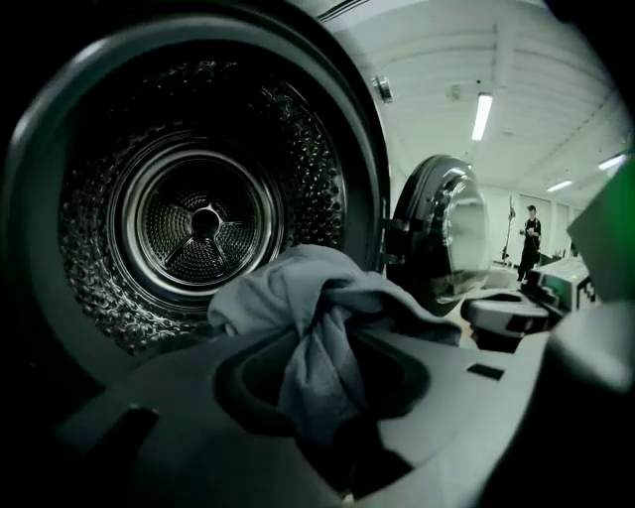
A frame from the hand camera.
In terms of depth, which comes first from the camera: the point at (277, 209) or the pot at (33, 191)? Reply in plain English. This photo doesn't show any pot.
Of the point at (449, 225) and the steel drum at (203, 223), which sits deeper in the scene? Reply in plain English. Farther: the steel drum at (203, 223)
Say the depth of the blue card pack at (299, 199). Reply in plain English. No blue card pack in view, so I can't say.
